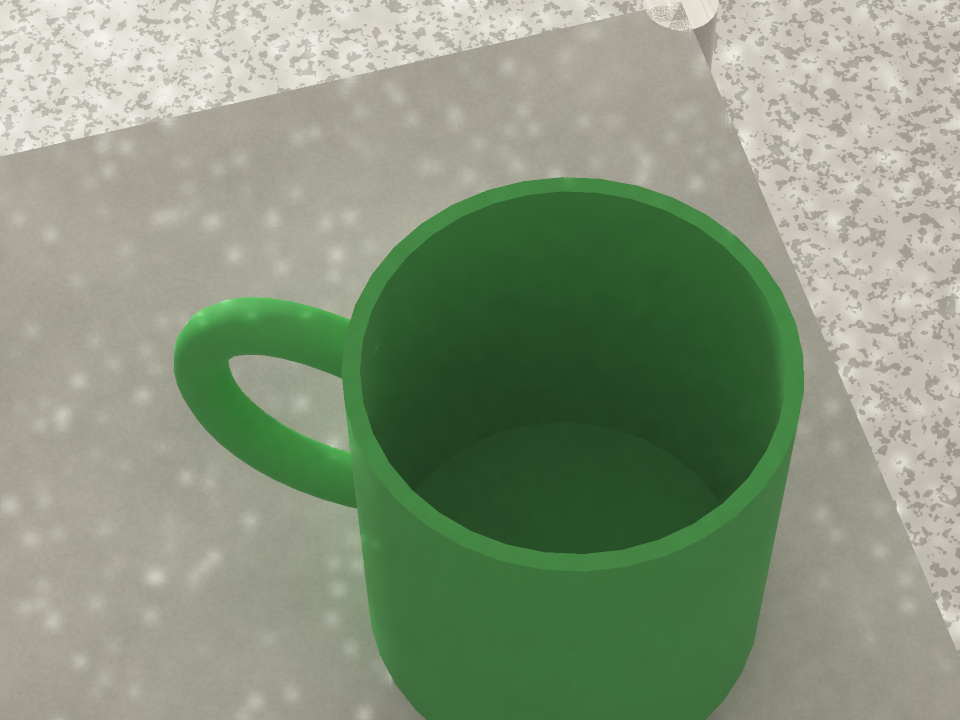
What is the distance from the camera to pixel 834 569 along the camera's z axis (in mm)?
458

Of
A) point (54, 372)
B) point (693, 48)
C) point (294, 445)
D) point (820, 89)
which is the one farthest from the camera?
point (820, 89)

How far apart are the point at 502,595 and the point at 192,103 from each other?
98.9 centimetres

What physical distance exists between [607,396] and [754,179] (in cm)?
7.3

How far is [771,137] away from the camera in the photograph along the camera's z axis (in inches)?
51.91

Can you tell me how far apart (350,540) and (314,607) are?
16mm

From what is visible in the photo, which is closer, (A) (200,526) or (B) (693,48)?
(A) (200,526)

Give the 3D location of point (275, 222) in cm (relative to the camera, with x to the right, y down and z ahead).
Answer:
(-4.3, -2.9, 50.2)

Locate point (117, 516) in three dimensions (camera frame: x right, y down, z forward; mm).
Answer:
(-71, 31, 466)

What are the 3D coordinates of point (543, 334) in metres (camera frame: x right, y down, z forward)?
(0.012, -0.005, 0.443)

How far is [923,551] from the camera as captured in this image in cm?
118.2

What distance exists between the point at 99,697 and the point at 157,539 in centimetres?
3.4

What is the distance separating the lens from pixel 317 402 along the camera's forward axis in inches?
18.86

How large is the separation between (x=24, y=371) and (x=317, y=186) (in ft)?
0.24

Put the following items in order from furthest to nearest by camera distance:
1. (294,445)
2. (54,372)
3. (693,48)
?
(693,48)
(54,372)
(294,445)

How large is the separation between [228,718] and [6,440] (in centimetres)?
7.7

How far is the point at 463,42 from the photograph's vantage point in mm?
1357

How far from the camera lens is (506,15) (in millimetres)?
1367

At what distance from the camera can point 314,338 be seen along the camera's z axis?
0.40 metres

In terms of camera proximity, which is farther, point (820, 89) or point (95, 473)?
point (820, 89)

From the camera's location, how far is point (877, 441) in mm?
1216

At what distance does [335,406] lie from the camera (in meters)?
0.48
